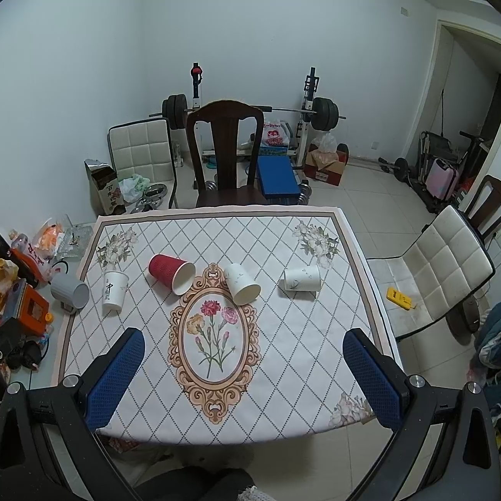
To be horizontally centred in the photo, the red ribbed paper cup at 173,272 would need to move right.
Going from the red ribbed paper cup at 173,272 to the white cup at 244,289 in camera left/right, up/down and forward/back terms: 0.171 m to the right, 0.040 m down and 0.001 m back.
